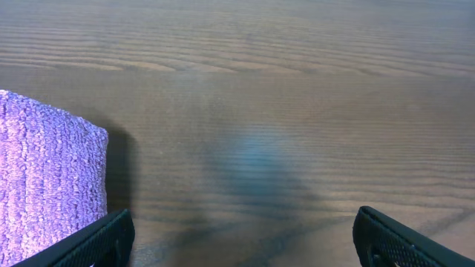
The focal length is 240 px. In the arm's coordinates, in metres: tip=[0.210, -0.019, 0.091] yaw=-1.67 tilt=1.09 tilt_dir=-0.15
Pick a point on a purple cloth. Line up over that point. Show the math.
Purple cloth: pixel (53, 144)
Where the gripper would land: (223, 260)
Error right in the picture ≈ -0.105 m
Error up in the picture ≈ 0.047 m
Picture right, in the arm's axes = (cos(yaw), sin(yaw)) = (cos(-1.67), sin(-1.67)) = (-0.099, -0.995)
Picture up, in the arm's axes = (-sin(yaw), cos(yaw)) = (0.995, -0.099)
Move = error right × picture right + error up × picture up = -0.105 × (-0.099, -0.995) + 0.047 × (0.995, -0.099) = (0.057, 0.100) m
New position = tip + move = (0.210, -0.019) + (0.057, 0.100) = (0.267, 0.081) m
Distance to move = √(0.057² + 0.100²) = 0.115 m
Already lined up (within 0.02 m)? 0.115 ≥ 0.02, so no
